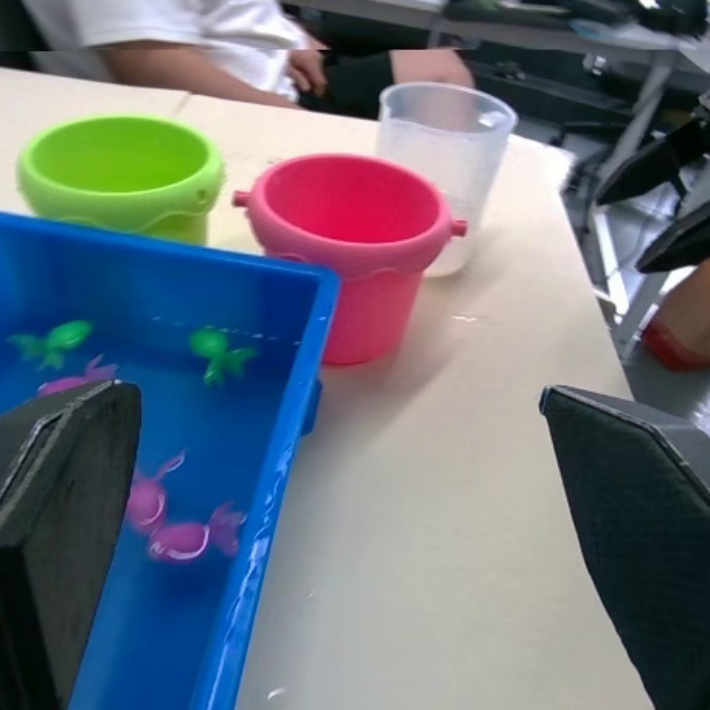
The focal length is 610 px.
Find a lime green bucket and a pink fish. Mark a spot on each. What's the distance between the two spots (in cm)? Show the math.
Lime green bucket: pixel (162, 194), depth: about 34.7 cm
Pink fish: pixel (93, 368), depth: about 33.5 cm
Gap in the image plane: about 10.5 cm
Depth gap = 34.7 - 33.5 = 1.2 cm
Total distance = sqrt(gap in the image plane^2 + depth gap^2) = sqrt(10.5^2 + 1.2^2) = 10.6 cm
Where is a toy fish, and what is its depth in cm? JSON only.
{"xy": [66, 337], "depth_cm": 34.1}
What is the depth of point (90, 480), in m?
0.077
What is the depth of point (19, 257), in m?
0.335
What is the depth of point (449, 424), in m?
0.357
